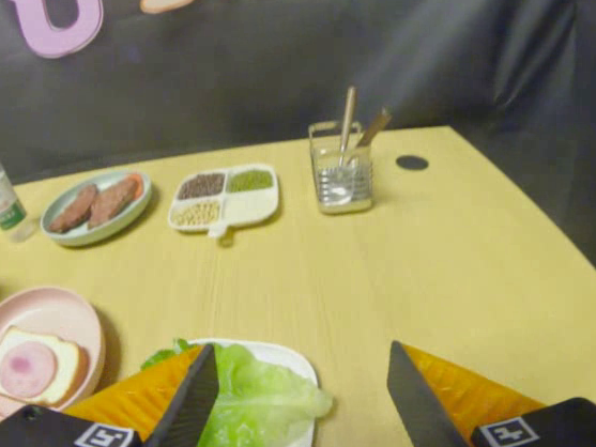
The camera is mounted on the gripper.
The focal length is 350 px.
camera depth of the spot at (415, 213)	463 millimetres
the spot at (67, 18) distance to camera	554 millimetres
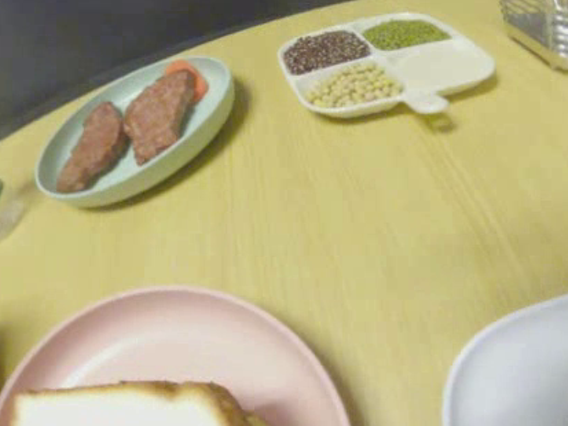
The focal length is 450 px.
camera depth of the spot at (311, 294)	243 millimetres
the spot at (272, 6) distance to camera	625 millimetres
